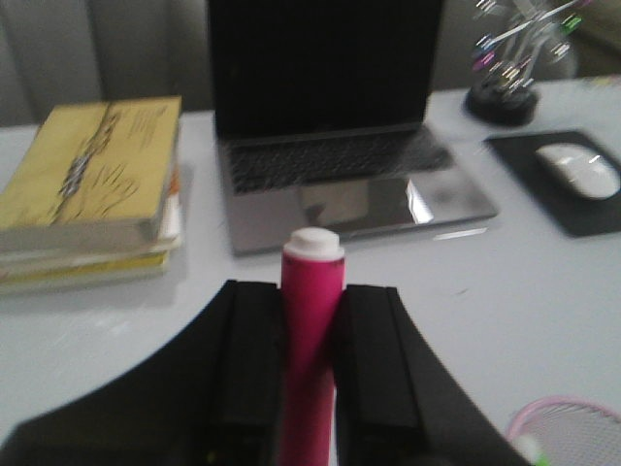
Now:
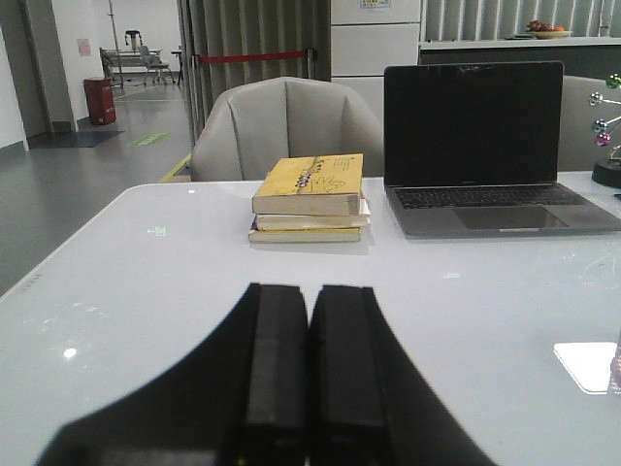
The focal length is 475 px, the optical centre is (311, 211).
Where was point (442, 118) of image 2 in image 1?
[285, 49]
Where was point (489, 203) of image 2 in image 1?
[343, 173]
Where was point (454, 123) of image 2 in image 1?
[301, 55]
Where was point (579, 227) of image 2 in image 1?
[444, 219]
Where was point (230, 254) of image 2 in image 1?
out of view
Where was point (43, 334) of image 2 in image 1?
out of view
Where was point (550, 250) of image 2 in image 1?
[409, 266]
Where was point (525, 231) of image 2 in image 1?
[382, 231]
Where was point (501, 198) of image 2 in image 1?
[358, 162]
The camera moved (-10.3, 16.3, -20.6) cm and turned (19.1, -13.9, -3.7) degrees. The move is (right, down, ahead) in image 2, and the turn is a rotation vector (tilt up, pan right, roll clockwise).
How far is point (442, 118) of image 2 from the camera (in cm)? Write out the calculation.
Same point in image 1: (285, 49)
Lens distortion: small
Without the rotation = (285, 49) rotated by (-19.1, 13.9, 3.7) degrees = (406, 215)
Parallax in y = 215 - 118 = 97 px
Pixels from centre = 215 - 211 = 4 px
Depth = (focal length · move down - pixels from centre · move ahead) / parallax = (475 · 16.3 - 4 · (-20.6)) / 97 = (7742.5 - (-82.4)) / 97 = 7824.9 / 97 = 80.7 cm
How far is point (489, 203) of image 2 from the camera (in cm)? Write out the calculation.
Same point in image 1: (343, 173)
Lens distortion: small
Without the rotation = (343, 173) rotated by (-19.1, 13.9, 3.7) degrees = (464, 343)
Parallax in y = 343 - 203 = 140 px
Pixels from centre = 343 - 211 = 132 px
Depth = (focal length · move down - pixels from centre · move ahead) / parallax = (475 · 16.3 - 132 · (-20.6)) / 140 = (7742.5 - (-2719.2)) / 140 = 10461.7 / 140 = 74.7 cm
